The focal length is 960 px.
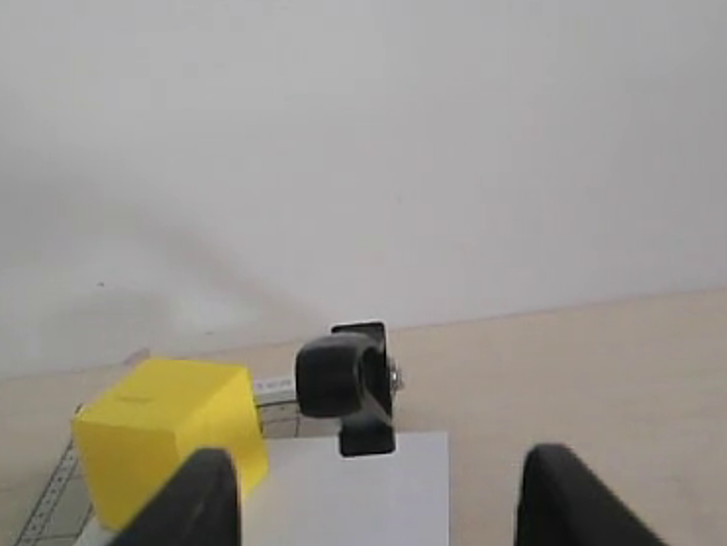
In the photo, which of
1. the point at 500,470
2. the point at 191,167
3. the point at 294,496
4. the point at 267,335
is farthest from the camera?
the point at 267,335

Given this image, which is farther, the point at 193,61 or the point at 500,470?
the point at 193,61

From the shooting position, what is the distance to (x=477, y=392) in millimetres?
619

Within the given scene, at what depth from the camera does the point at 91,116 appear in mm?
646

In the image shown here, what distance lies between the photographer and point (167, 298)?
0.706 meters

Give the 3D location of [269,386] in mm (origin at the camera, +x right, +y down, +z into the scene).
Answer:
(-55, 67, 569)

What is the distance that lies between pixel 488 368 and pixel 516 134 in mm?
159

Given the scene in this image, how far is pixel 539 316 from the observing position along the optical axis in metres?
0.709

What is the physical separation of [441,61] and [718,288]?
264 millimetres

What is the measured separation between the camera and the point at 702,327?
655mm

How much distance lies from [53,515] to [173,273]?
236 millimetres

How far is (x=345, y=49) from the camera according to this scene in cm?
62.2

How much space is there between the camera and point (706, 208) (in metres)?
0.667

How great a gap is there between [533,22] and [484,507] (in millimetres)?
306

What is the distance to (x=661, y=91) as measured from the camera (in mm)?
630

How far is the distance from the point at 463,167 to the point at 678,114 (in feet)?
0.479

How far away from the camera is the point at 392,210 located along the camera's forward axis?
67.1 centimetres

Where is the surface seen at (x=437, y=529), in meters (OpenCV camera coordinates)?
(0.033, 0.113, 0.427)

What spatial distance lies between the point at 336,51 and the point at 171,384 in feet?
0.856

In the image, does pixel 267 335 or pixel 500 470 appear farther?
pixel 267 335

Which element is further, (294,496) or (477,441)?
(477,441)

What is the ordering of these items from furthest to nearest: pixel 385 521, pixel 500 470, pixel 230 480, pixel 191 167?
pixel 191 167 > pixel 500 470 > pixel 385 521 > pixel 230 480

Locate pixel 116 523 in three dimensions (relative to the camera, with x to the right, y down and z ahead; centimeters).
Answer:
(-11.8, 12.0, 46.9)
